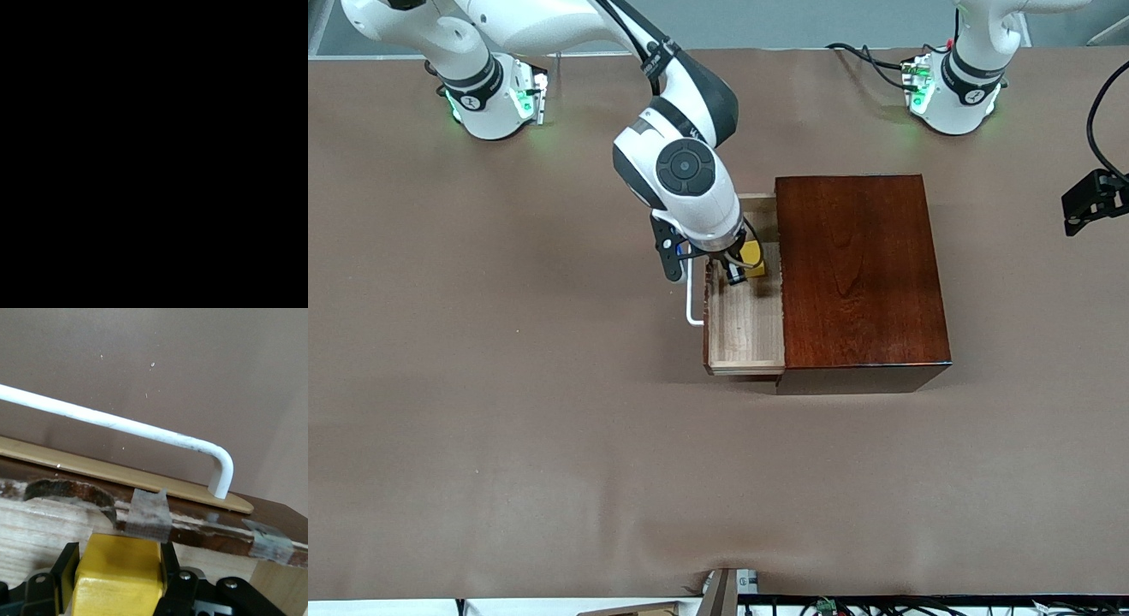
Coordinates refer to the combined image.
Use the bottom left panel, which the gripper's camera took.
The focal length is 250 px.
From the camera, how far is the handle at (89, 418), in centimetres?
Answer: 12.4 cm
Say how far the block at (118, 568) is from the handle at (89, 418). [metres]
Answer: 0.085 m
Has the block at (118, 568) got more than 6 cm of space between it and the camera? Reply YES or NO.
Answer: YES
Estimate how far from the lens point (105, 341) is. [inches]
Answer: 9.9 in
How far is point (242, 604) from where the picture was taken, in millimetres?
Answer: 95 mm
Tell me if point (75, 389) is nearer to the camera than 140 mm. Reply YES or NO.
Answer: NO
